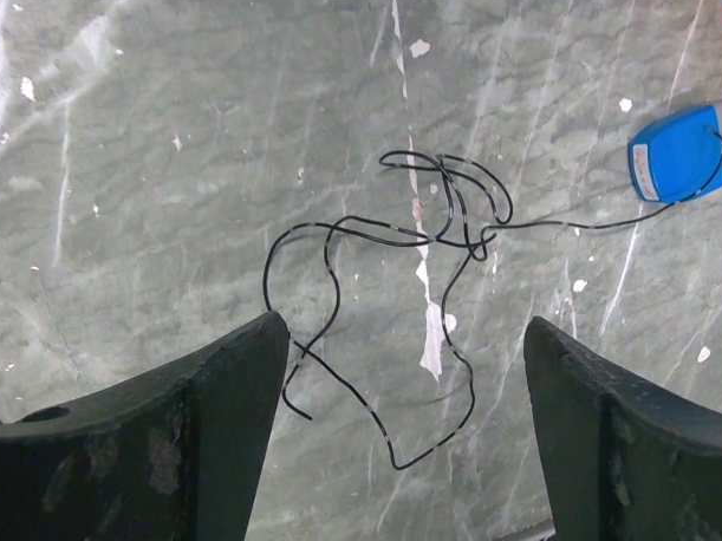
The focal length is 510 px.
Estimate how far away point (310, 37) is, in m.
0.202
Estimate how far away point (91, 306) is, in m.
0.192
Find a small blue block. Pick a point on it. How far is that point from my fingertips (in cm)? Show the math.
Where the fingertips would meet: pixel (404, 320), depth ≈ 14.9 cm
Small blue block: pixel (675, 150), depth ≈ 24.9 cm
Ahead = object depth - fingertip depth = 24.9 - 14.9 = 10.0 cm
Right of the fingertips ≈ 12.9 cm
Down from the fingertips ≈ -7.1 cm
Distance = sqrt(ahead^2 + right^2 + down^2) = sqrt(10.0^2 + 12.9^2 + (-7.1)^2) = 17.8 cm
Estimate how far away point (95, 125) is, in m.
0.183
